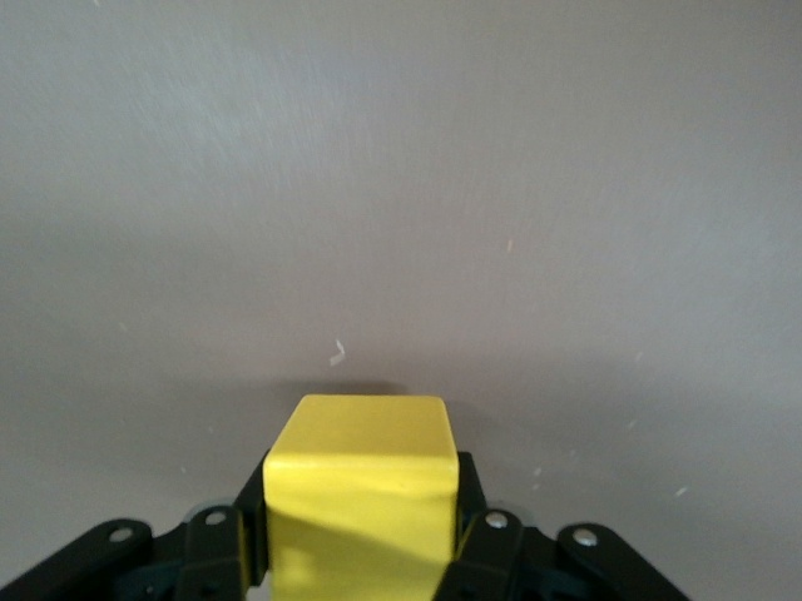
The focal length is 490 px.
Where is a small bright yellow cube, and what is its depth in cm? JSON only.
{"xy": [364, 468], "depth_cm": 12.4}
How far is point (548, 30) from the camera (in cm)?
17.7
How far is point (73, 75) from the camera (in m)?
0.179
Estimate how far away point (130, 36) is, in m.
0.178
